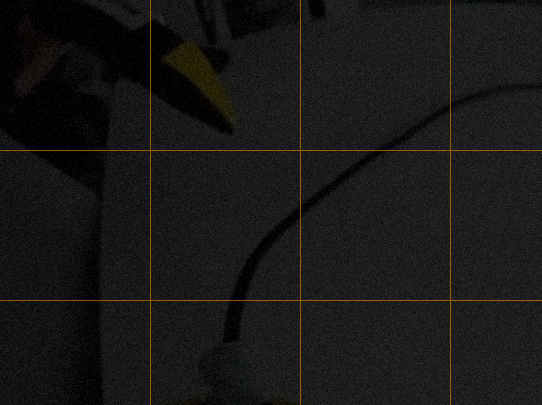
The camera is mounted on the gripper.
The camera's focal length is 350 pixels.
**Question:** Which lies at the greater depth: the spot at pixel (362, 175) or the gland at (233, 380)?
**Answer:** The spot at pixel (362, 175)

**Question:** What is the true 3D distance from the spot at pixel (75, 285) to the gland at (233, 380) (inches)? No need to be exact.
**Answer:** Around 8 in

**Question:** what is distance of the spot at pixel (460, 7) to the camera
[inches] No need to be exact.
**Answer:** Around 22 in

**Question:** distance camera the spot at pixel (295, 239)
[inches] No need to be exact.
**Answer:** Around 10 in

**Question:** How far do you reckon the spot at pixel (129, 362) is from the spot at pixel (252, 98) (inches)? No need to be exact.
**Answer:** Around 12 in

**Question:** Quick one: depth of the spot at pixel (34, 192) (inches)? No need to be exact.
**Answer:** Around 10 in

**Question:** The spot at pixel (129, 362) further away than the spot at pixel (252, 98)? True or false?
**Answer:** False

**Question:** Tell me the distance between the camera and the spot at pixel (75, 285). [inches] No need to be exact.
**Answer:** Around 10 in

